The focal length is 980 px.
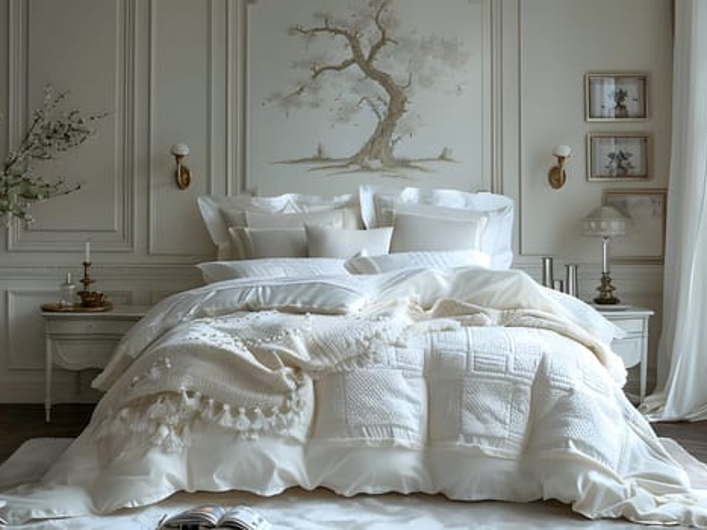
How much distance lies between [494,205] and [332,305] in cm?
194

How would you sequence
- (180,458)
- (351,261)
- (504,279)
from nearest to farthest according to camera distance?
(180,458) → (504,279) → (351,261)

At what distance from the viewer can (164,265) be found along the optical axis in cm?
584

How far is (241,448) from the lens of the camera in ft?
11.4

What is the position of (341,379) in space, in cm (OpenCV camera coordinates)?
(-4, 41, 355)

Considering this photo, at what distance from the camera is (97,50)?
582 cm

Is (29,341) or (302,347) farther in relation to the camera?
(29,341)

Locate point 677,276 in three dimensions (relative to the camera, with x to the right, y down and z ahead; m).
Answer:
(1.80, 0.06, 5.45)

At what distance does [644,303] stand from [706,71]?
1411mm

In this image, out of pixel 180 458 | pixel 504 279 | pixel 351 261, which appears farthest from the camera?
pixel 351 261

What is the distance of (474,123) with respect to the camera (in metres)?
5.85

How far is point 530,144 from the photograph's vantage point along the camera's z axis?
586 centimetres

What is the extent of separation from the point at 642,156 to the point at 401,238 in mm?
1620

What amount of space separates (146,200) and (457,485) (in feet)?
10.1

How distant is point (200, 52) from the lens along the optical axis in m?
5.84

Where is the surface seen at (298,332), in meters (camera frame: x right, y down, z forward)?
(-0.20, 0.25, 3.67)

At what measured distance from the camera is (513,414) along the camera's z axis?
3.51 m

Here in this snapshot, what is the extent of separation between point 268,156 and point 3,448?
2.24 metres

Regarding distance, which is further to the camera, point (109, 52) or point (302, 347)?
point (109, 52)

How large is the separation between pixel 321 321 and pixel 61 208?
104 inches

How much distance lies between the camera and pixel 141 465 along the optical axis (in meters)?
3.40

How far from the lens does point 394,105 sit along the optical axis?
5.83m

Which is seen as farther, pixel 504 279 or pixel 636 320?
pixel 636 320
